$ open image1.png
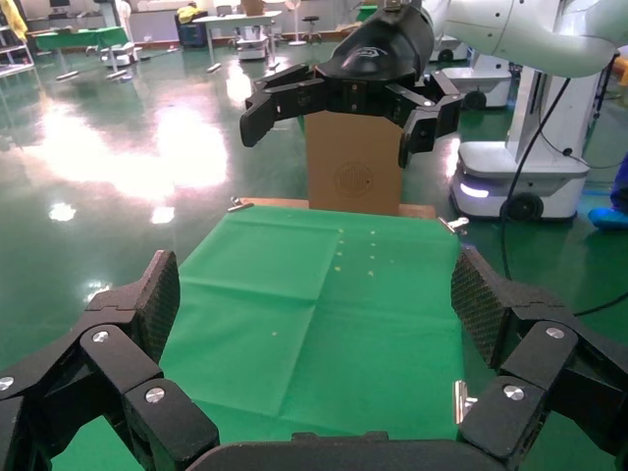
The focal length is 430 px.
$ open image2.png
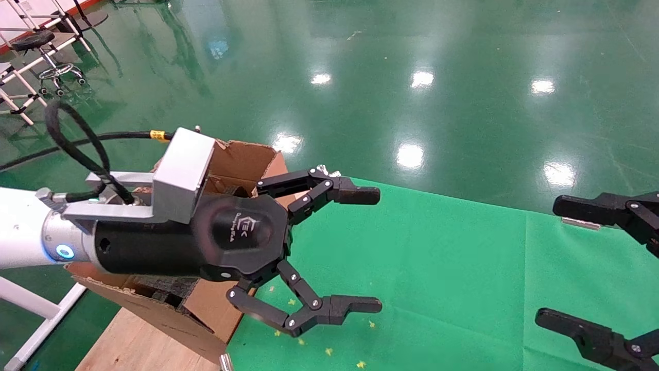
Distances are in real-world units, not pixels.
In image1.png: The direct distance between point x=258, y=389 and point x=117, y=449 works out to 21 centimeters.
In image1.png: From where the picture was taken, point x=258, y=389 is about 65 centimeters away.
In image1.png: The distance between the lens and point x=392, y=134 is 183 centimeters.
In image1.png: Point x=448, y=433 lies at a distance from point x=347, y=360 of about 18 centimeters.
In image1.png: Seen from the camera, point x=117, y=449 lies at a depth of 56 centimeters.
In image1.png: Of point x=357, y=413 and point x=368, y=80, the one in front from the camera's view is point x=368, y=80.
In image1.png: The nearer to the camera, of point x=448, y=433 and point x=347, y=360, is point x=448, y=433.
